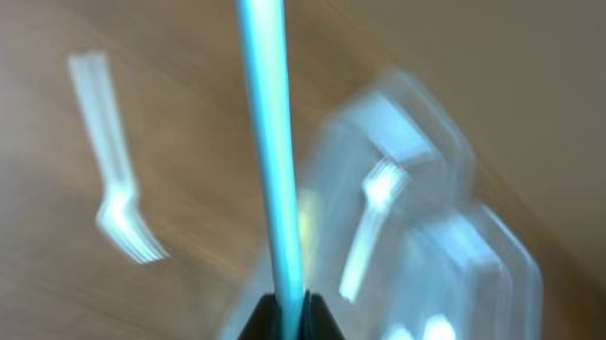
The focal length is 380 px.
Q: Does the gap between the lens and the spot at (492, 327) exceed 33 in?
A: no
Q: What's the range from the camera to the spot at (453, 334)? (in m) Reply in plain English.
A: Measured from the camera, the spot at (453, 334) is 0.471 m away.
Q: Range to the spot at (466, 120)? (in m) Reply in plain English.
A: Measured from the camera, the spot at (466, 120) is 0.598 m away.
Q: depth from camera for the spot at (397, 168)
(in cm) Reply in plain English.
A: The spot at (397, 168) is at a depth of 46.9 cm.
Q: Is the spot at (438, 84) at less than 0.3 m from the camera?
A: no
